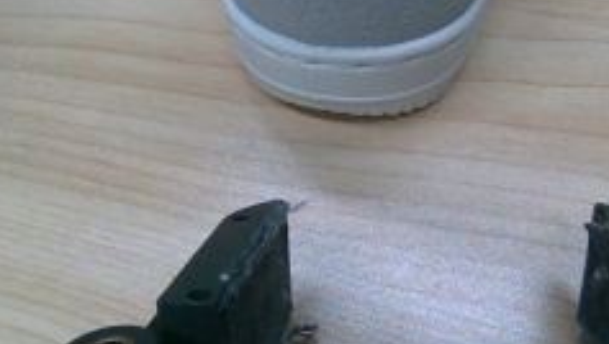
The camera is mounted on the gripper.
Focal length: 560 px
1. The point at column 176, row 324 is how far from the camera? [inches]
2.5 in
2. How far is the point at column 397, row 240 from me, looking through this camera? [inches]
4.4 in
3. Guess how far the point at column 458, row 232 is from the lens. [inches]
4.4 in
